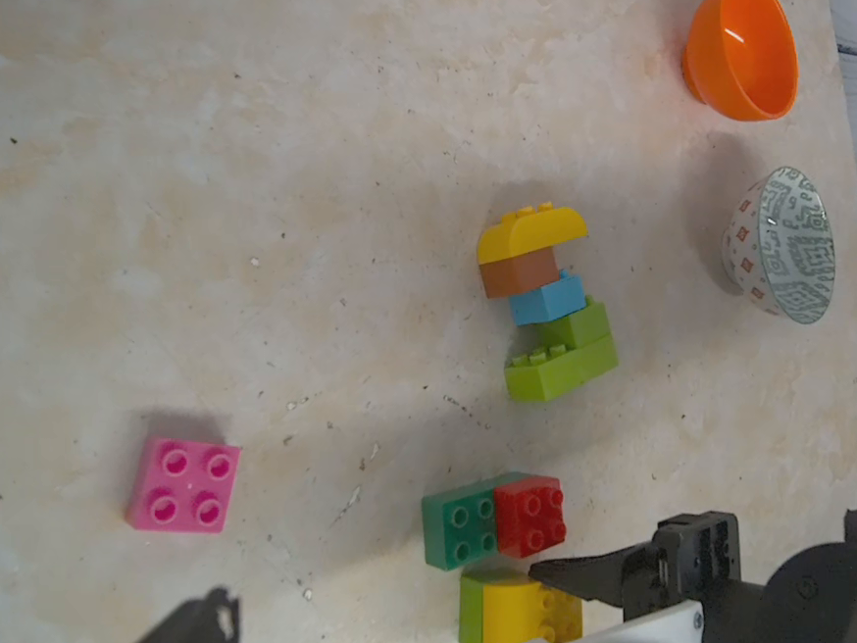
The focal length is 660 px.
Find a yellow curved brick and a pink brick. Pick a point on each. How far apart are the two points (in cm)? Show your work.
Yellow curved brick: at (533, 228), depth ≈ 36.9 cm
Pink brick: at (186, 473), depth ≈ 25.5 cm
Offset in the image plane ≈ 16.4 cm
Depth offset = 36.9 − 25.5 = 11.4 cm
Distance = √(offset in the image plane² + depth offset²) = √(16.4² + 11.4²) = 20.0 cm
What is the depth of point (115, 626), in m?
0.249
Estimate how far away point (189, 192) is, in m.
0.284
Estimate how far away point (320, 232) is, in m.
0.320
